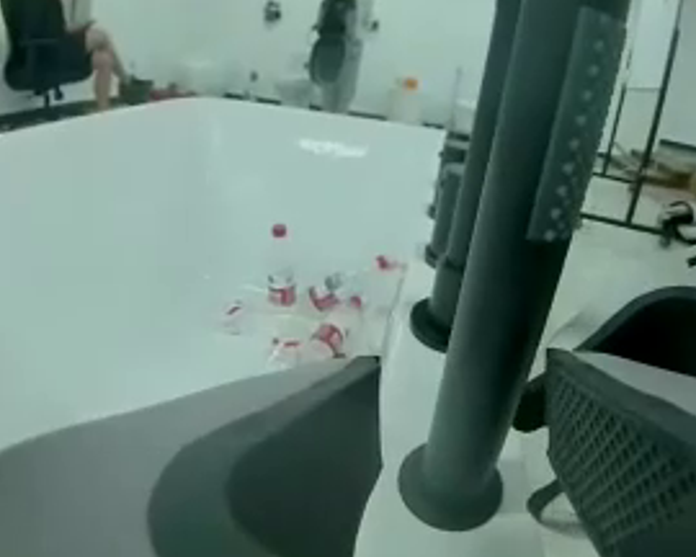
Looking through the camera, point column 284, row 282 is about 1.0 m away.
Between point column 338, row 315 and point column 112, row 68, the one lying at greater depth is point column 112, row 68.
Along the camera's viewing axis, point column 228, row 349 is 0.9 m out.
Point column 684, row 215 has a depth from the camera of 1.7 m.
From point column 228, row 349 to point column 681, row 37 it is 5.0 m.
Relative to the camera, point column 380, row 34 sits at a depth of 3.5 m.
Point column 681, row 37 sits 2.7 m from the camera.
